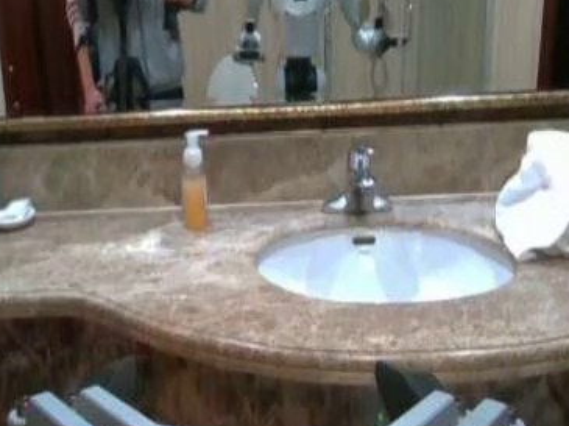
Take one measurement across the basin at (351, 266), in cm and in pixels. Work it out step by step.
Actual size ≈ 39.2 cm
Endpoints: (259, 266), (513, 266)
Apparent size = 513 - 259 = 254 px
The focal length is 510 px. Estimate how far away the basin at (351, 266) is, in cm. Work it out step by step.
Depth = focal length × actual size / apparent size = 510 × 39.2 / 254 = 78.7 cm
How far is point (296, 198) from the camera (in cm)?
105.3
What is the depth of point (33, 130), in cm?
101.6
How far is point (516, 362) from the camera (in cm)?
58.8
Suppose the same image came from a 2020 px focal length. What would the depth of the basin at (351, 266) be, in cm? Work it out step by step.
Depth = focal length × actual size / apparent size = 2020 × 39.2 / 254 = 311.7 cm
